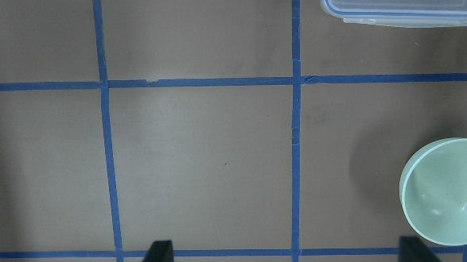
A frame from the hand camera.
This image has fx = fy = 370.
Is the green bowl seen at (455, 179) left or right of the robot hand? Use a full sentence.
The lateral correction needed for the green bowl seen at (455, 179) is to the right.
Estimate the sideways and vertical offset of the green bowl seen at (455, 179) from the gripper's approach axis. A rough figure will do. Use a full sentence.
Move the gripper 0.25 m to the right and 0.06 m down.
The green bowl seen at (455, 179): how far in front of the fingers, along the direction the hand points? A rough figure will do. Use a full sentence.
The remaining forward travel before the fingers are even with the green bowl seen at (455, 179) is 0.32 m.
